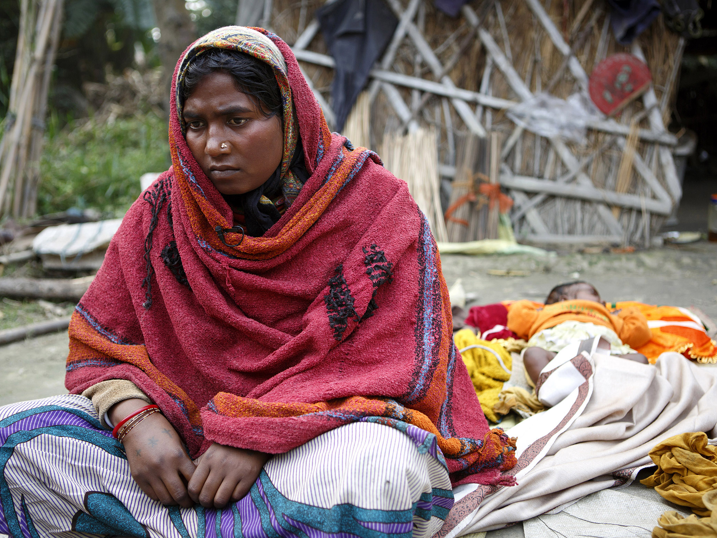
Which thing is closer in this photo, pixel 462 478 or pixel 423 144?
pixel 462 478

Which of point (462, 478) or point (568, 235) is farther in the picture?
point (568, 235)

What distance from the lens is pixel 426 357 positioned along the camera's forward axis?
150 centimetres

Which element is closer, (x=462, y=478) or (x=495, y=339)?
(x=462, y=478)

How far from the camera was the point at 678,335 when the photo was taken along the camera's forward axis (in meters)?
2.74

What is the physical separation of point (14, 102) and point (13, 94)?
91mm

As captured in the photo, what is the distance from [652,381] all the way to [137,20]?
12123 millimetres

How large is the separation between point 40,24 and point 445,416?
563 cm

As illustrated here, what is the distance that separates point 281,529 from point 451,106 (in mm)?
5132

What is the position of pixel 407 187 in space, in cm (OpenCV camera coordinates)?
(14, -24, 169)

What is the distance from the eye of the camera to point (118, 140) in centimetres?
900

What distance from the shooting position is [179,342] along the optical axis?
1.65 m

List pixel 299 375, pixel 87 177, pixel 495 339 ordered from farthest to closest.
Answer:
pixel 87 177, pixel 495 339, pixel 299 375

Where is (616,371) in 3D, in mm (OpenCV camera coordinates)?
(971, 386, 2155)

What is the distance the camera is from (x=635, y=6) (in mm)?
4935

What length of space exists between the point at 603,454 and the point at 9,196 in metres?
5.70

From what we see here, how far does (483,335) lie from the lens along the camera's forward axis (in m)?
3.08

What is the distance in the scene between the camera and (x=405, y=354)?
1499 millimetres

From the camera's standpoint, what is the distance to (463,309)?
3.54m

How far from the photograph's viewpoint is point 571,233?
5.78m

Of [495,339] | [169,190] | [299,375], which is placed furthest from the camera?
[495,339]

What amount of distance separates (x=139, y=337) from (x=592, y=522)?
4.66 ft

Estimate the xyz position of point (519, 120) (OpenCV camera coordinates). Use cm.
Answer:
(155, -144, 554)
